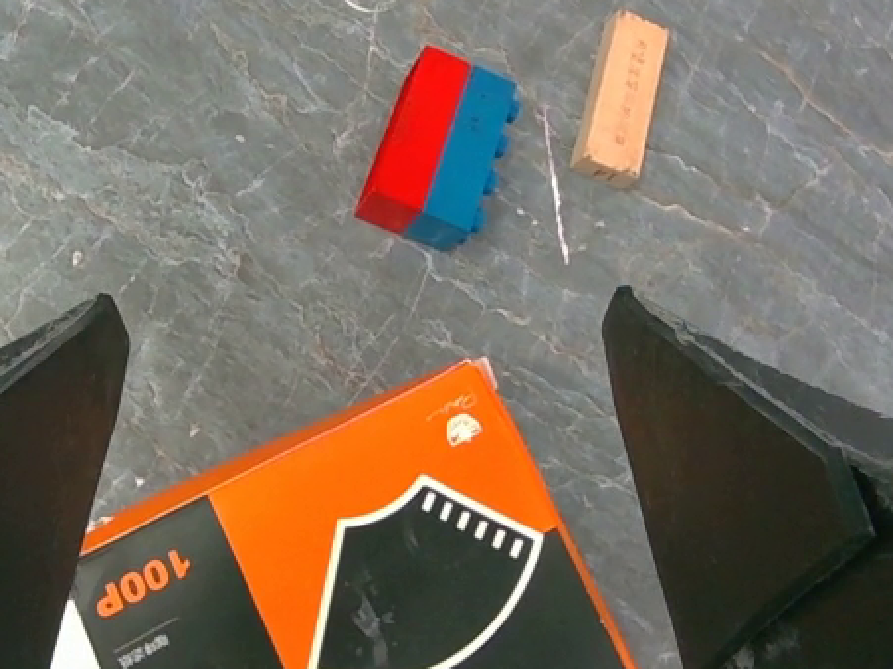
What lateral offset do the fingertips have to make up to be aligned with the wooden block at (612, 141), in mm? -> 99 millimeters to the right to line up with the wooden block at (612, 141).
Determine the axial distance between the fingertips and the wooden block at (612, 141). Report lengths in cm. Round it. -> I'd say 16 centimeters.
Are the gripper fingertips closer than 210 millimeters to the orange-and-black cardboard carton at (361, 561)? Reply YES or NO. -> YES.
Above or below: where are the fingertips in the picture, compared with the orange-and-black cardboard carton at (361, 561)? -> The fingertips appear above the orange-and-black cardboard carton at (361, 561) in the picture.
